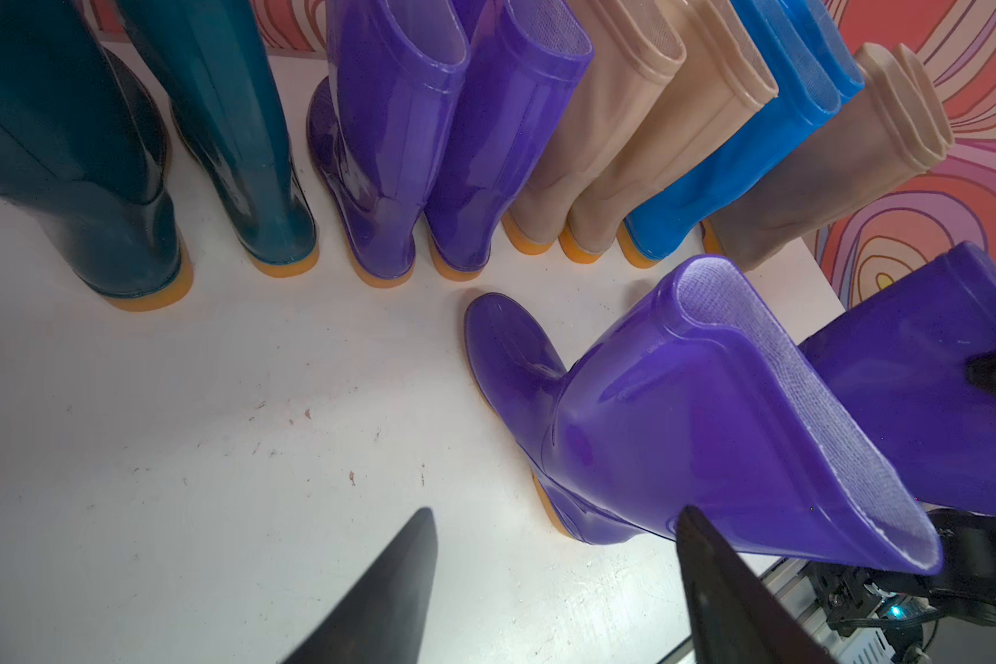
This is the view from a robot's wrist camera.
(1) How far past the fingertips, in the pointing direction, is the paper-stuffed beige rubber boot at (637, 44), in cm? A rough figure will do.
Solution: ~24 centimetres.
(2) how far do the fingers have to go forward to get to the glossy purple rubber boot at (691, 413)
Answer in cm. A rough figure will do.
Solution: ~9 centimetres.
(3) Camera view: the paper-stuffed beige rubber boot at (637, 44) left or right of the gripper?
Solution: Right.
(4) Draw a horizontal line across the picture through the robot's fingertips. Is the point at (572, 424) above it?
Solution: Yes.
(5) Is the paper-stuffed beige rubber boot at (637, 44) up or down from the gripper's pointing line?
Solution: Up.
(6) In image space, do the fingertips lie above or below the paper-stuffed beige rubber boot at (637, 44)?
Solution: Below.
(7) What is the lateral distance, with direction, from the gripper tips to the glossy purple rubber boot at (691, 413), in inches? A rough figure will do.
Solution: Right: 3 inches.
